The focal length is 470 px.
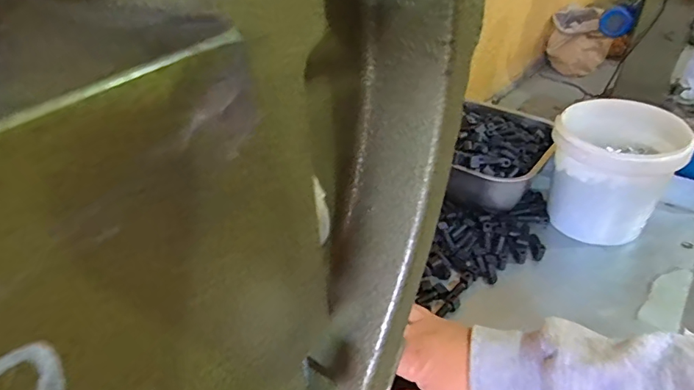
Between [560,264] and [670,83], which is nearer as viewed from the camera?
[560,264]

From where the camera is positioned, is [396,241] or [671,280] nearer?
[396,241]

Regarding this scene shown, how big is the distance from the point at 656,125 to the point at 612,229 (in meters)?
0.122

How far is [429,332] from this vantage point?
0.393 m

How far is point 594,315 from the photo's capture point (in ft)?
1.549

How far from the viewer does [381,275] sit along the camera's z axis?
15.9 cm

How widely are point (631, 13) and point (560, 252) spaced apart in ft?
7.656

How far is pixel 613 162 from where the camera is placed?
0.461m

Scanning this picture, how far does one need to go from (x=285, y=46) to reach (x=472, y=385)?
330 mm

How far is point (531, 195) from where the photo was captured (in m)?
0.602

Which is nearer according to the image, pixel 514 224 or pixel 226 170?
pixel 226 170

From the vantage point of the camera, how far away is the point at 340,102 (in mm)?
145

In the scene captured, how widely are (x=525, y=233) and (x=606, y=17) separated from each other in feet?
8.009

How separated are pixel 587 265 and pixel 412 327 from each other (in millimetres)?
235

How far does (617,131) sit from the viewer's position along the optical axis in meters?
0.548

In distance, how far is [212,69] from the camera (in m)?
0.066

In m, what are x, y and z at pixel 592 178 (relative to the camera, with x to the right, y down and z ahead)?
(0.244, -0.017, 0.486)

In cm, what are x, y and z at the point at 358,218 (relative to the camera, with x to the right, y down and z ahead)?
(0.4, 0.8, 16.3)

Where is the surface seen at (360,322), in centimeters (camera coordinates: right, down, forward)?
(0.5, 4.4, 16.2)

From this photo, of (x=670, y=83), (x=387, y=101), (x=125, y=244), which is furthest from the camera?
(x=670, y=83)

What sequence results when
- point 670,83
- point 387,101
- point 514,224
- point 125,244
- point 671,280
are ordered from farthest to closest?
point 670,83
point 514,224
point 671,280
point 387,101
point 125,244

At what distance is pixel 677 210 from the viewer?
0.576 meters

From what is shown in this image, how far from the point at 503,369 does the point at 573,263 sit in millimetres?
222
